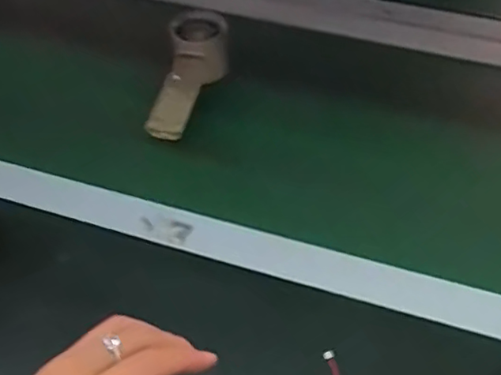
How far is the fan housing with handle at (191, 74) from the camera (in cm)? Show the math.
Edges: (207, 11), (175, 141)
True span: about 13.5 cm
Span in the image = sqrt((207 - 175)^2 + (141 - 11)^2) = 134 px
Focal length: about 610 px
Depth = focal length * true span / span in the image = 610 * 13.5 / 134 = 61.5 cm
